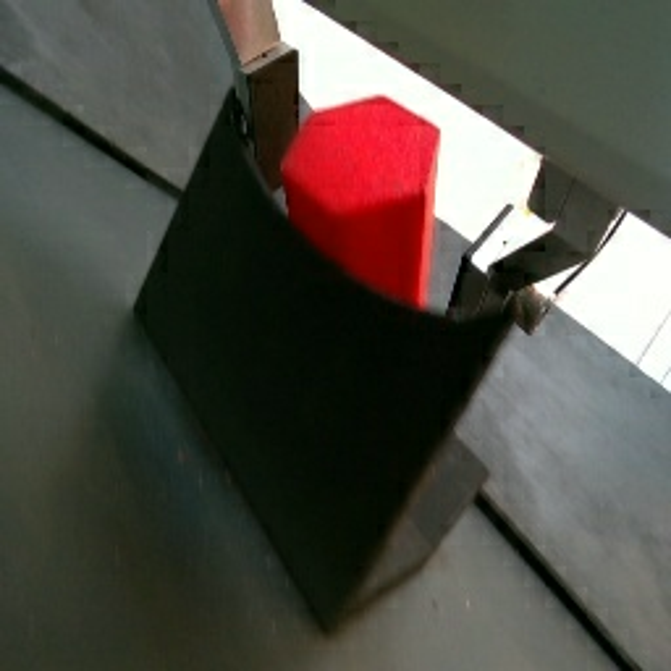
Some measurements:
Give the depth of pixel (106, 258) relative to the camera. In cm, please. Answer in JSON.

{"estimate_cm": 18.0}

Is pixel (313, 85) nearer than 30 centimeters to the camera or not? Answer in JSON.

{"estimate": false}

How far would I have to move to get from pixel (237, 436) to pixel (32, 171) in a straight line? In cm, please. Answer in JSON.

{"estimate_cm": 15.8}

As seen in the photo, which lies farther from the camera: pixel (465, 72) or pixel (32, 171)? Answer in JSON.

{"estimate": "pixel (32, 171)"}

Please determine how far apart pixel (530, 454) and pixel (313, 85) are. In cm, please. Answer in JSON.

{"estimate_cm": 64.0}

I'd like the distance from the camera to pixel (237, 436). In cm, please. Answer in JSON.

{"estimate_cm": 12.6}

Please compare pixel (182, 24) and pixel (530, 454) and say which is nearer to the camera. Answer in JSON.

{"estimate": "pixel (530, 454)"}

